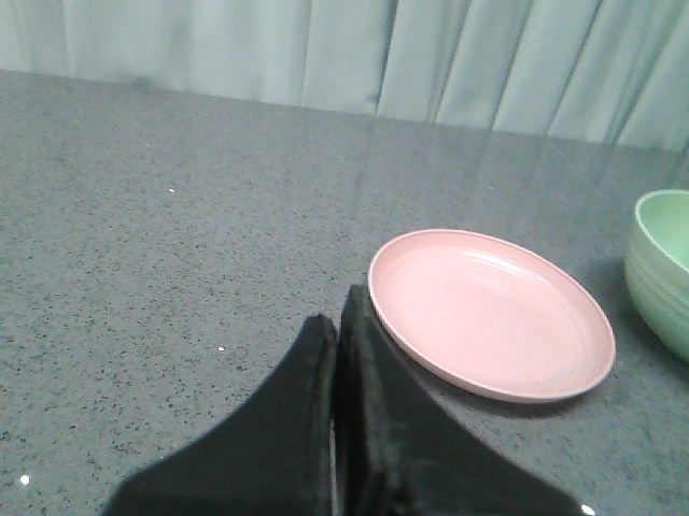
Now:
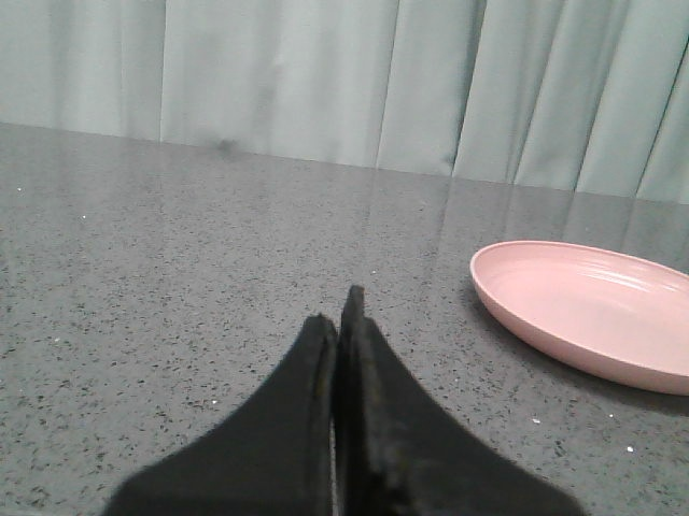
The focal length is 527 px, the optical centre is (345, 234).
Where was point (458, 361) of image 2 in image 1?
hidden
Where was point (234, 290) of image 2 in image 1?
[151, 301]
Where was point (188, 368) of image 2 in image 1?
[111, 403]
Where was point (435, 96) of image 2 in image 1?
[359, 34]
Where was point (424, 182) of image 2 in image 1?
[348, 124]
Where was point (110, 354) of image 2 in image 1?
[39, 393]
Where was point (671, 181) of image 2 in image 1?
[580, 118]
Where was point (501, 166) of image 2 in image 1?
[423, 104]
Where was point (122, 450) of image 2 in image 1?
[58, 499]
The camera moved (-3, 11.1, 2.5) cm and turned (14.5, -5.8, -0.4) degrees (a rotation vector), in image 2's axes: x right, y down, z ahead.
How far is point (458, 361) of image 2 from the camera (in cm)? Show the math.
In image 1: hidden, so can't triangulate
Estimated depth ≈ 31.0 cm
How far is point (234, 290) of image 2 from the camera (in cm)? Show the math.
In image 1: (151, 301)
Lens distortion: small
Corrected for the turn = (151, 301) rotated by (-14.5, 5.8, 0.4) degrees = (198, 438)
Disparity in y = 438 − 290 = 148 px
Pixels from centre = 438 − 234 = 204 px
Depth = (focal length × move down − pixels from centre × move ahead) / disparity = (527 × 11.1 − 204 × 2.5) / 148 = (5849.7 − 510) / 148 = 5339.7 / 148 = 36.1 cm
